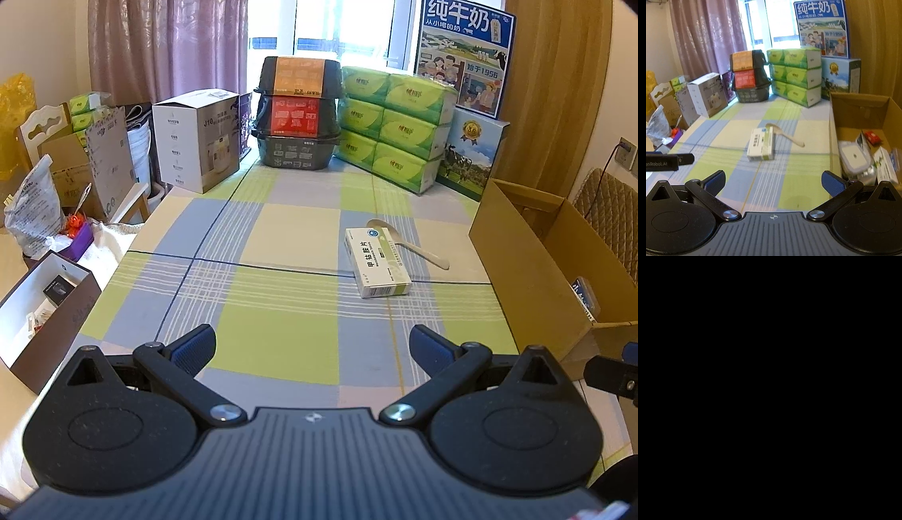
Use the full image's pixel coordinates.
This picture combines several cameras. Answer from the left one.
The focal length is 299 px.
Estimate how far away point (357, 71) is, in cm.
58.2
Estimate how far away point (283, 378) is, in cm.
29.7
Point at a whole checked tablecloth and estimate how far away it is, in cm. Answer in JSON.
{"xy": [279, 320], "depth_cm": 35.7}
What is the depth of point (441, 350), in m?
0.104
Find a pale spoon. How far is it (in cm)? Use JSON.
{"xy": [411, 246], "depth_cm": 47.8}
